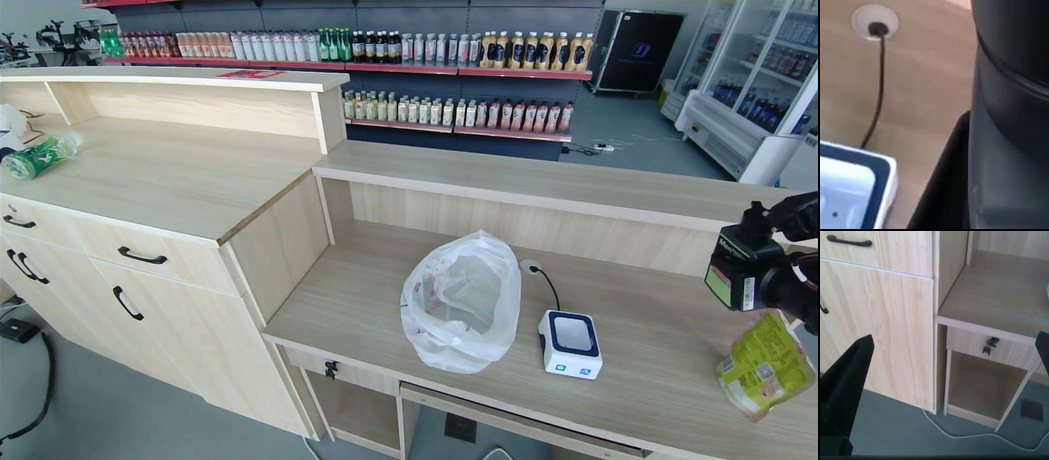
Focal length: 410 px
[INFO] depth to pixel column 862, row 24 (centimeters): 54.5
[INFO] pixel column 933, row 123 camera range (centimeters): 49.4
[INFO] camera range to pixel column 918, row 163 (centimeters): 47.1
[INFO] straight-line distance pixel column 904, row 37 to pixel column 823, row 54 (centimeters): 9.8
